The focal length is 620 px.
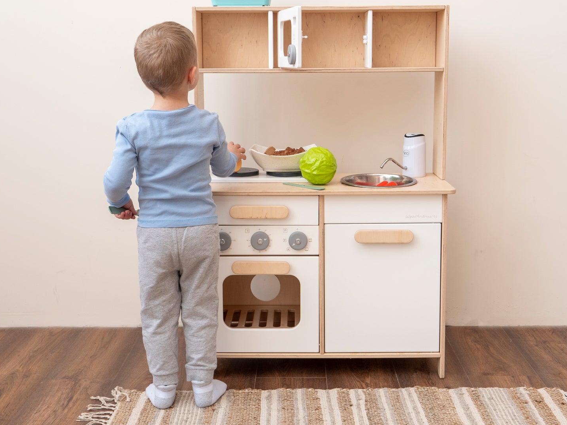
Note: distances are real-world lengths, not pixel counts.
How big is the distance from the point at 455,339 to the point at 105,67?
6.02 feet

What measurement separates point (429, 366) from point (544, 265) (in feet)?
2.50

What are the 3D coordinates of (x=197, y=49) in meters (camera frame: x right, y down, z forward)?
(-0.31, -0.59, 2.25)

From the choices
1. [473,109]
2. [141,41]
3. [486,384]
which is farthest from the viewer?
[473,109]

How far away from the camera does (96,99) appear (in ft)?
8.50

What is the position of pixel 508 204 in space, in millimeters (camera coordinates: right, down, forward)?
(967, -35, 2599)

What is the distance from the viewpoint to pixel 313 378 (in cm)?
223

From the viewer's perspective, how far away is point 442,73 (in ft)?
7.42

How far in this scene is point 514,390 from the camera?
207 cm

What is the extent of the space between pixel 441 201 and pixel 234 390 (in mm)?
955

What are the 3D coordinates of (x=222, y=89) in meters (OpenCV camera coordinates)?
(-0.25, -0.51, 2.56)

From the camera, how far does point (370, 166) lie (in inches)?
102

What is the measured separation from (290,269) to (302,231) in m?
0.14

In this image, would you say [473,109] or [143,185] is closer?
[143,185]

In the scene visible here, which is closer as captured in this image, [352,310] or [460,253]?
[352,310]

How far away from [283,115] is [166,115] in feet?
2.76

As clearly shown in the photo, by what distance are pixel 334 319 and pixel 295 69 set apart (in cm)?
89

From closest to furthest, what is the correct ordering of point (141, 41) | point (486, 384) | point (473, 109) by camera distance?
point (141, 41) → point (486, 384) → point (473, 109)

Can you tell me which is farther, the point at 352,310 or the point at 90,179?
the point at 90,179

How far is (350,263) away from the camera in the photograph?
214cm

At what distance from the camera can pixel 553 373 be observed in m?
2.21

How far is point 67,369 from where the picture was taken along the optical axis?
2332 mm

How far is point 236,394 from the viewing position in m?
2.09
